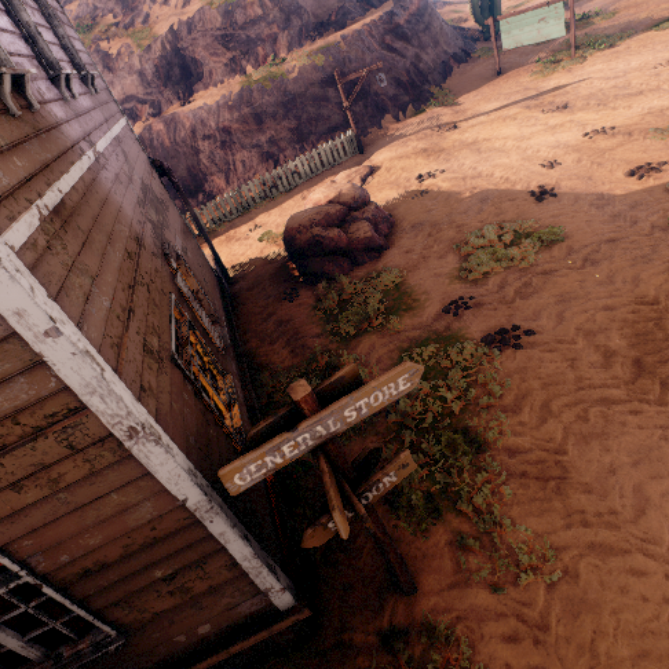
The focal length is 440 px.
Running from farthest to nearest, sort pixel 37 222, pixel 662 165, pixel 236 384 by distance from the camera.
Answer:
pixel 662 165, pixel 236 384, pixel 37 222

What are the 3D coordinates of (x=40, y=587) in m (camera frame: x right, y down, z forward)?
(-2.18, 1.87, 3.16)

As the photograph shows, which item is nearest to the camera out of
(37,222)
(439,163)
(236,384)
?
(37,222)

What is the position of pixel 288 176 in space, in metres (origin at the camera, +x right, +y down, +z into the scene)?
(-1.82, -6.05, 16.49)

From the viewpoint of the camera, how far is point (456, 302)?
28.1 feet

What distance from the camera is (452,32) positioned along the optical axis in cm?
2364

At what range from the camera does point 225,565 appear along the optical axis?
377 centimetres

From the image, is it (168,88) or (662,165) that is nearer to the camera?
(662,165)

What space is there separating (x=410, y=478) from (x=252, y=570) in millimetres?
2709

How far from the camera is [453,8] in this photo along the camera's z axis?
3637 cm

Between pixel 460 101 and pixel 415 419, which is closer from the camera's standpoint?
pixel 415 419

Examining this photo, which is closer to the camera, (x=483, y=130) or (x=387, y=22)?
(x=483, y=130)

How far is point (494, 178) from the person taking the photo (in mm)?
11963

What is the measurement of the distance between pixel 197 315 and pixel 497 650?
16.4 ft

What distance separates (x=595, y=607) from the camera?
4518mm

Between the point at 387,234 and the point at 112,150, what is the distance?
7.24 metres

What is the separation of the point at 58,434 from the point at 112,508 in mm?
769

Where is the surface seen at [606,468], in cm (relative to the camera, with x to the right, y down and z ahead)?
(309, 153, 544)

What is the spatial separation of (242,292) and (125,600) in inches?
353

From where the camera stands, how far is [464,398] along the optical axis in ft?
22.2

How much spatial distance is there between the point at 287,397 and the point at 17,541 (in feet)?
17.3

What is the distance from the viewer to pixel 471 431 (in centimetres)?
635

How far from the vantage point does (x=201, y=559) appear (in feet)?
11.9
